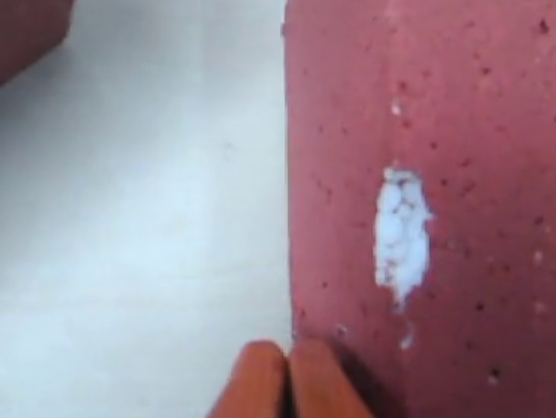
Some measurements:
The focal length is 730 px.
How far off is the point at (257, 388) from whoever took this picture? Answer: The scene depth at the point at (257, 388) is 0.098 m.
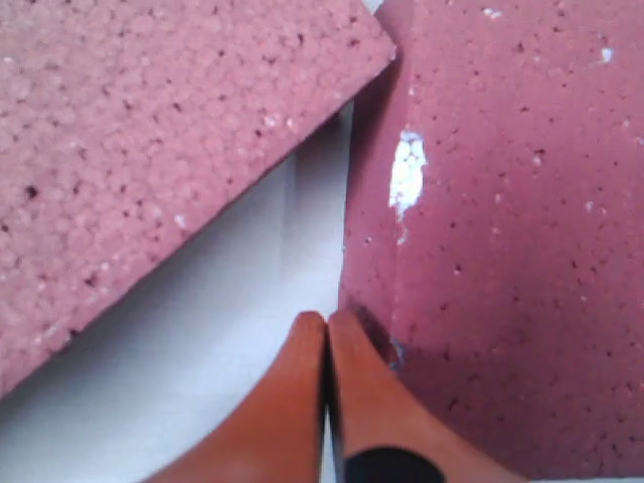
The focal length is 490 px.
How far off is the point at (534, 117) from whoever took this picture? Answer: The scene depth at the point at (534, 117) is 0.114 m.
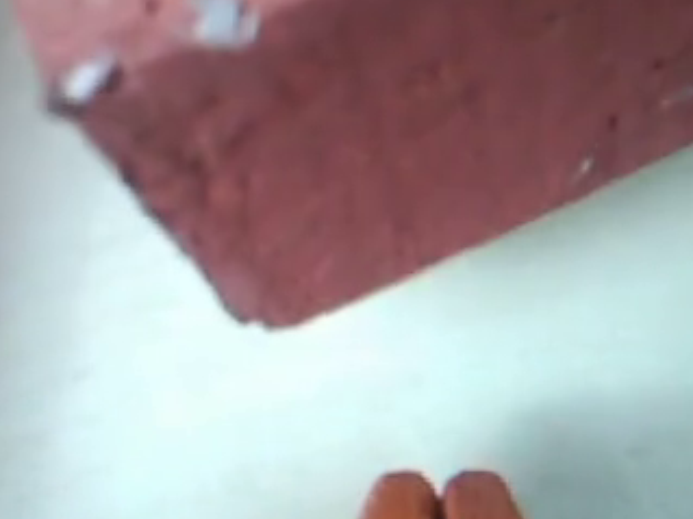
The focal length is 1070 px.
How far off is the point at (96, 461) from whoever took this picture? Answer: The scene depth at the point at (96, 461) is 0.141 m.
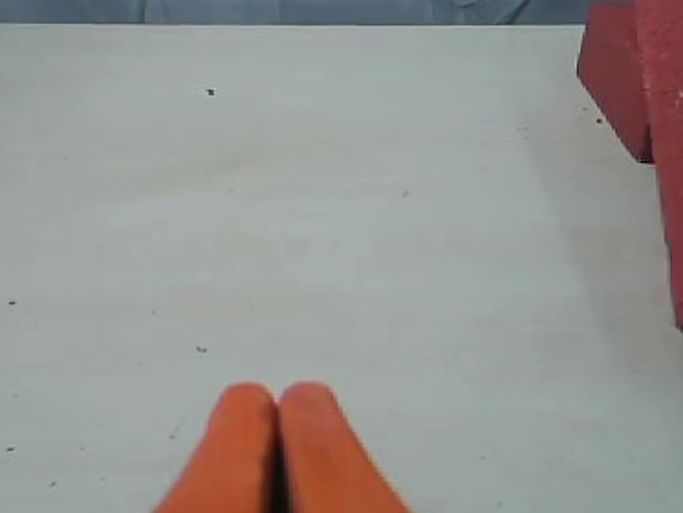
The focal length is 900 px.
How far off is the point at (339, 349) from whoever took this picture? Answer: The scene depth at the point at (339, 349) is 0.385 m.
